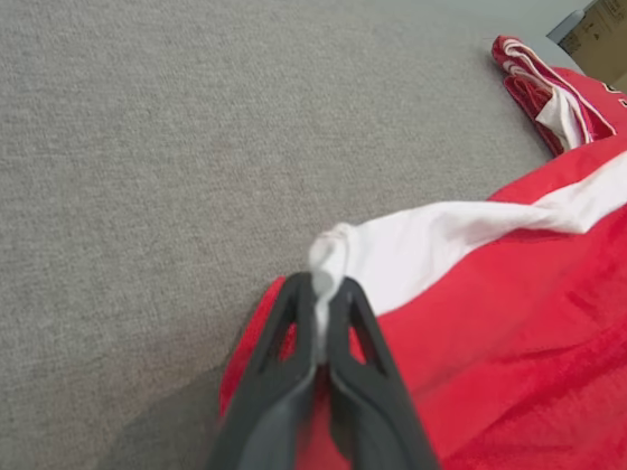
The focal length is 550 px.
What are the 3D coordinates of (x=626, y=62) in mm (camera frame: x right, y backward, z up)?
(586, -1039, 323)

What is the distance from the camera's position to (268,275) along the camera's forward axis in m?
0.231

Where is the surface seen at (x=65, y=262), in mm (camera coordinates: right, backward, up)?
(-86, -189, -10)

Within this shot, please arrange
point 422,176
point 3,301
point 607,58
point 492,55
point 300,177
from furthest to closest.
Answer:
point 607,58 → point 492,55 → point 422,176 → point 300,177 → point 3,301

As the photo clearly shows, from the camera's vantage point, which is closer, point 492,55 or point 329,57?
point 329,57

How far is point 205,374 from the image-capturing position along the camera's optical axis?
19.7 centimetres

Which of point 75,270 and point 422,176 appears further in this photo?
point 422,176

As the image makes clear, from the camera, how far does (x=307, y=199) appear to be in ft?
0.865

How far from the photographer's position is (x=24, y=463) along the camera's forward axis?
15.4cm

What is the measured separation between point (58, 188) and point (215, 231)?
0.202 feet

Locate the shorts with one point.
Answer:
(572, 349)

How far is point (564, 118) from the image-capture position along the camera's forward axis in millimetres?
404

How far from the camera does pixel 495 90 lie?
0.434 metres

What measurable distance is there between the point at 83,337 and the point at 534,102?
0.377 m

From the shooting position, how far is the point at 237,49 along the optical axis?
11.59 inches

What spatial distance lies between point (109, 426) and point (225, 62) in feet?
0.618

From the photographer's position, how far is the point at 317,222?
261mm

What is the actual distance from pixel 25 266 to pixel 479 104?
0.332m
